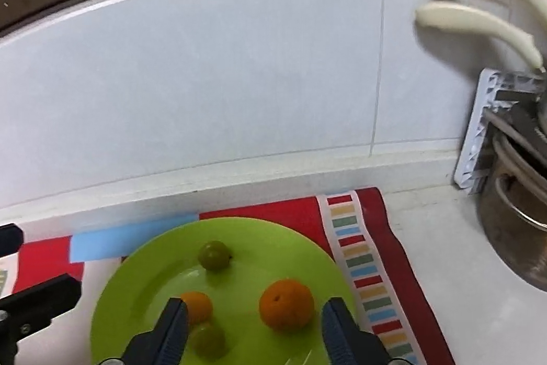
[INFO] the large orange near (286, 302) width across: 4 cm.
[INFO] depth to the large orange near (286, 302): 23 cm.
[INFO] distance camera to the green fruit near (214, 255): 29 cm.
